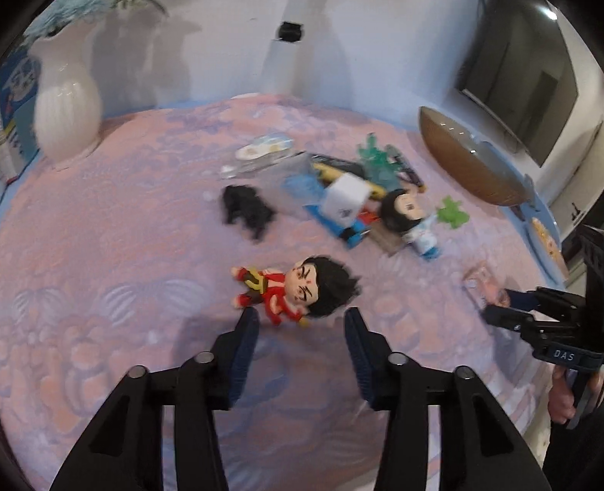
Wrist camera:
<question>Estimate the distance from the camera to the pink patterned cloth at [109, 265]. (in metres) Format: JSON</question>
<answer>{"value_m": 0.12}</answer>
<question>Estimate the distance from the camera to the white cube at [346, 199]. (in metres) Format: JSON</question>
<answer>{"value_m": 0.16}</answer>
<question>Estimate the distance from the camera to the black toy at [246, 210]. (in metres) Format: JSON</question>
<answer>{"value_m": 0.15}</answer>
